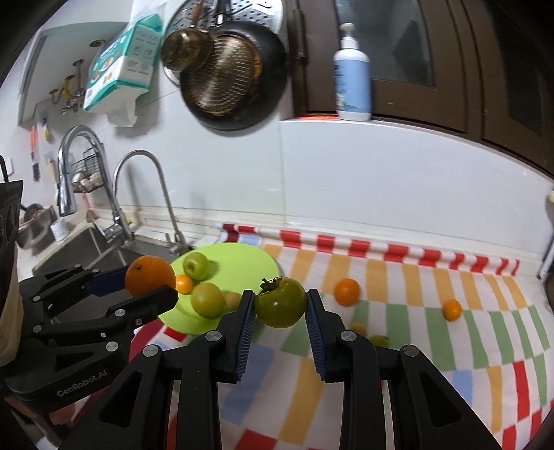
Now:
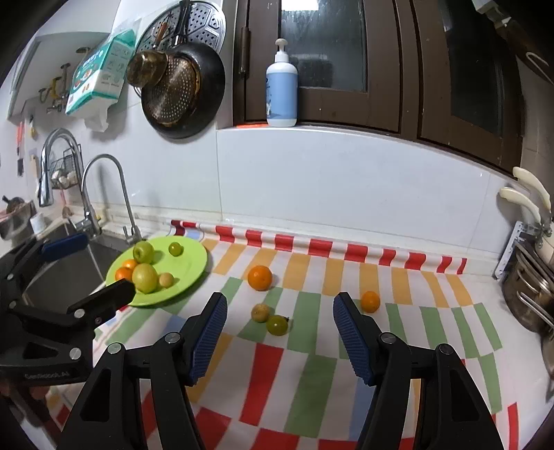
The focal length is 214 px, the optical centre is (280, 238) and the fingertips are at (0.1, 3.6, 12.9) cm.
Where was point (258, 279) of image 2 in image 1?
[348, 294]
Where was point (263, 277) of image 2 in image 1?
[353, 291]
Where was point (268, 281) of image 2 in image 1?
[356, 295]
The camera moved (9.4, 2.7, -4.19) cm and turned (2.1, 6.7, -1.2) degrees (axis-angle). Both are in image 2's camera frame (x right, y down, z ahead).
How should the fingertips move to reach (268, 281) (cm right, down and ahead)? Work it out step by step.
Same point in image 1: (356, 295)
Lens distortion: too large to triangulate
Depth by eye ≈ 33.6 cm
Right of the camera = (x - centre x) × depth / focal length = (268 - 280) × 33.6 / 214 = -1.9 cm
Down from the camera = (y - centre y) × depth / focal length = (281 - 238) × 33.6 / 214 = 6.8 cm
From the fingertips = (right, down, depth) - fingertips = (-1.9, 6.8, 33.6) - (0.1, 3.6, 12.9) = (-2.0, 3.2, 20.7) cm
Would the fingertips close on that exact spot? no
